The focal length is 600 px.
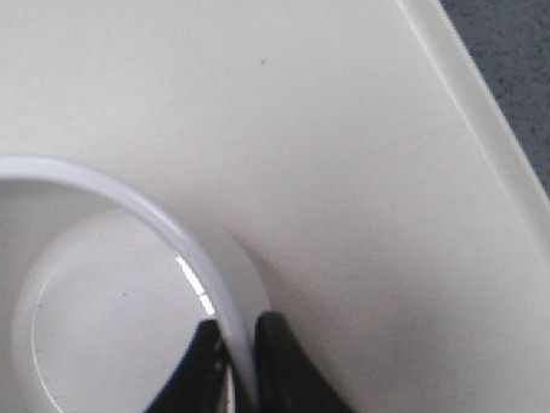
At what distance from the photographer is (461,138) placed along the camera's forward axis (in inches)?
9.97

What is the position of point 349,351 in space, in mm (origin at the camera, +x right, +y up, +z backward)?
(29, -56, -236)

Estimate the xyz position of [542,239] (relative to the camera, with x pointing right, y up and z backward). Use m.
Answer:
(0.109, -0.013, -0.255)

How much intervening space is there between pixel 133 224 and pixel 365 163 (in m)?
0.11

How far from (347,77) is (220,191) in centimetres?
7.0

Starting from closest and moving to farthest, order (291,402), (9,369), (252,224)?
(291,402)
(9,369)
(252,224)

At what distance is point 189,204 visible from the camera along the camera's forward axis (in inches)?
8.89

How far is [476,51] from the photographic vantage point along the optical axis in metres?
0.26

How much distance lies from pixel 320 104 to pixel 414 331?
98 millimetres

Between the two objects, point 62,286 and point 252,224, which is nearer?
point 62,286

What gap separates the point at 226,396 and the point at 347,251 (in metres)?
0.16

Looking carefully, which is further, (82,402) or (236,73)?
(236,73)

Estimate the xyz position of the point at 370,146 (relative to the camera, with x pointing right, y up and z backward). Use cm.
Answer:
(3.8, 2.4, -24.5)

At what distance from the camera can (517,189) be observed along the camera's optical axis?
25.3 centimetres

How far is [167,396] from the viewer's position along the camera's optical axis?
0.08 meters

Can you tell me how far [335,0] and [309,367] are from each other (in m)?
0.19

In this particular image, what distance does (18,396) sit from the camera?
161 mm

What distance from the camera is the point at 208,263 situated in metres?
0.12

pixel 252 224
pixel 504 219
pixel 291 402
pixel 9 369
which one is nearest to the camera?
pixel 291 402

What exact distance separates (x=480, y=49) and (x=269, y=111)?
0.10 metres

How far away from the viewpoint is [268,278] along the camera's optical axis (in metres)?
0.23

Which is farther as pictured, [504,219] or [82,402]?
[504,219]

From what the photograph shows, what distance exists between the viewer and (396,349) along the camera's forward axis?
0.790 feet
